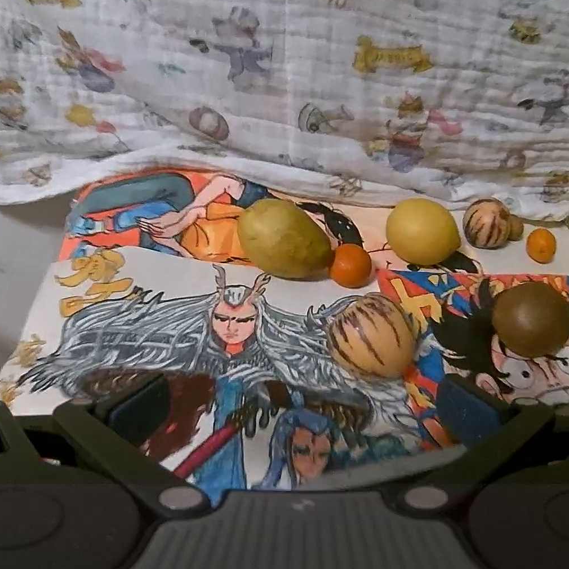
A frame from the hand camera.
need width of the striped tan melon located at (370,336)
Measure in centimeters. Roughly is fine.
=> 5 cm
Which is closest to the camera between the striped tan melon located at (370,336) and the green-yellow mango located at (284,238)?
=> The striped tan melon
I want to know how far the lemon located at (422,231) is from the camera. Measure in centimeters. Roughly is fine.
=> 33 cm
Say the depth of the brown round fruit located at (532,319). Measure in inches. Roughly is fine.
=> 10 in
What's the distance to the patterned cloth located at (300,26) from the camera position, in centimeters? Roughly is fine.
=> 29 cm
